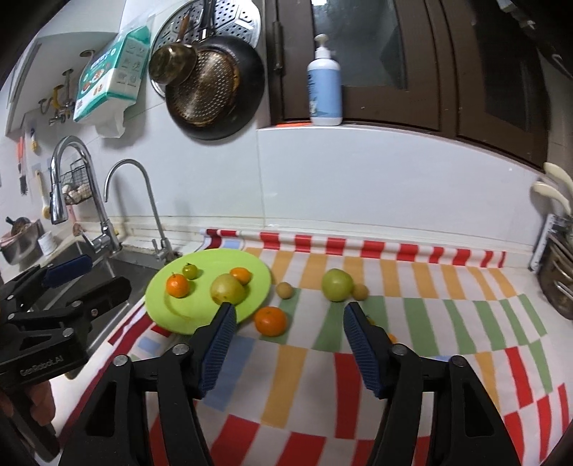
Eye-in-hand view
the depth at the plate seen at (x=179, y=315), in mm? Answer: I'd say 289 millimetres.
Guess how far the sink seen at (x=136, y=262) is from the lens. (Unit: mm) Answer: 477 millimetres from the camera.
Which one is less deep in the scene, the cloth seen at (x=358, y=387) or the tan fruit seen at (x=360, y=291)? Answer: Looks like the cloth.
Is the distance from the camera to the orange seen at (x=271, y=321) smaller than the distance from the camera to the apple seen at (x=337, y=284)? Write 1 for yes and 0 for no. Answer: 1
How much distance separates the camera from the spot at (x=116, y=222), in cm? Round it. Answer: Estimated at 59 centimetres.
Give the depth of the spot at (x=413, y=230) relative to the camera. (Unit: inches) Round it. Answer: Close to 15 inches.
